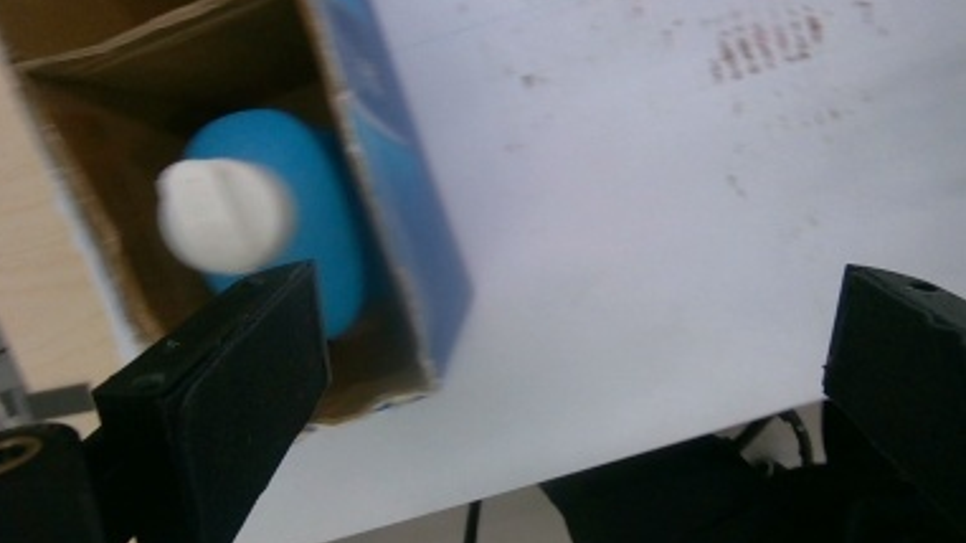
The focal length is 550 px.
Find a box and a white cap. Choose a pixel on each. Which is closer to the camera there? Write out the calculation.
Box: at (163, 36), depth ≈ 18.6 cm
White cap: at (226, 211), depth ≈ 15.3 cm
Comparison: 15.3 < 18.6
Answer: white cap
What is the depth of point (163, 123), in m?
0.241
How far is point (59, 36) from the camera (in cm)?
19.9
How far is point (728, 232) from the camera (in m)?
0.355
